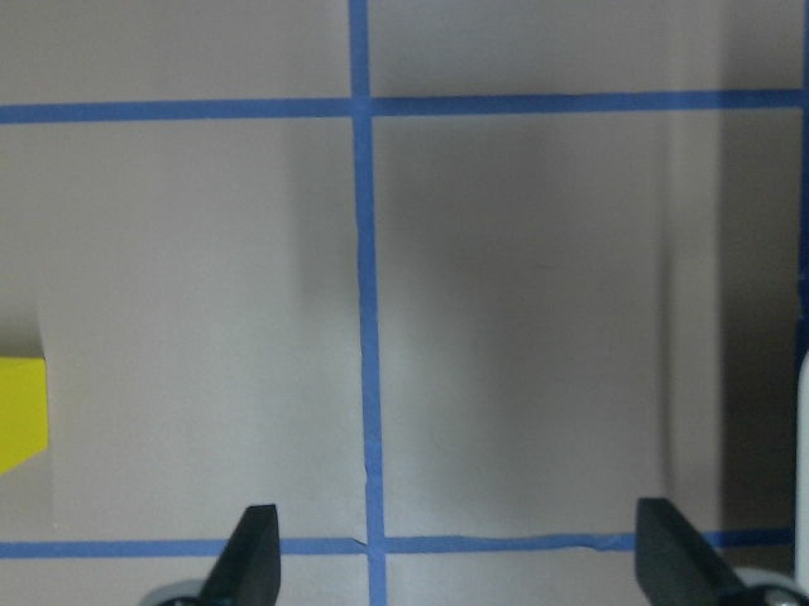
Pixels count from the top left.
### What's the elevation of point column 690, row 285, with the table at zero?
0.0 cm

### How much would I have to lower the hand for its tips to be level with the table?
16.9 cm

